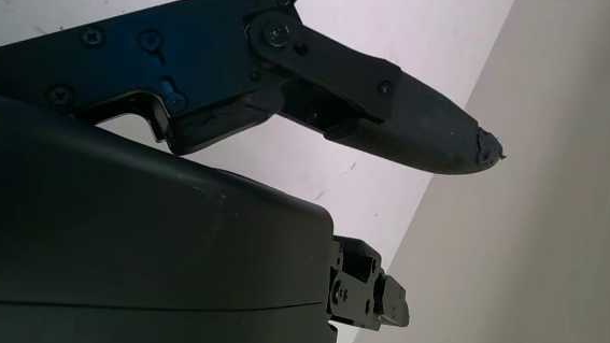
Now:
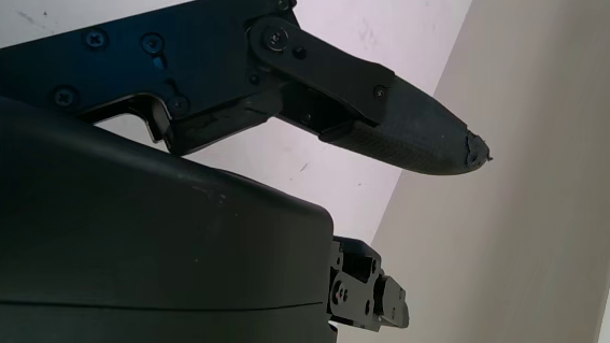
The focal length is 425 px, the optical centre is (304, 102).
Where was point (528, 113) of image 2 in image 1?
[556, 149]
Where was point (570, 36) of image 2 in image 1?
[604, 70]
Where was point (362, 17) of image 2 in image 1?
[387, 42]
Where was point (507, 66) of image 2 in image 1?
[535, 98]
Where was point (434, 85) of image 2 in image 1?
hidden
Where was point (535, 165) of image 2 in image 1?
[561, 204]
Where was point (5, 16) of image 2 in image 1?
[20, 30]
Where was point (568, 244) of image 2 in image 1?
[596, 293]
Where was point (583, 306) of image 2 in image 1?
out of view
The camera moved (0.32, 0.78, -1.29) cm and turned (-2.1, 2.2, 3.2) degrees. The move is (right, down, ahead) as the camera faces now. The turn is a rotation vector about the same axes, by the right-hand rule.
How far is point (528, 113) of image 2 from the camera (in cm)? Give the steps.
Match in image 1: (556, 149)
Lens distortion: small
Corrected for the turn = (556, 149) rotated by (2.1, -2.2, -3.2) degrees = (536, 119)
Parallax in x = 536 - 528 = 8 px, too small to triangulate
Depth by eye ≈ 53.0 cm
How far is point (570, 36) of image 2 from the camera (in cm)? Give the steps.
Match in image 1: (604, 70)
Lens distortion: small
Corrected for the turn = (604, 70) rotated by (2.1, -2.2, -3.2) degrees = (579, 39)
Parallax in x = 579 - 570 = 9 px, too small to triangulate
Depth by eye ≈ 54.2 cm
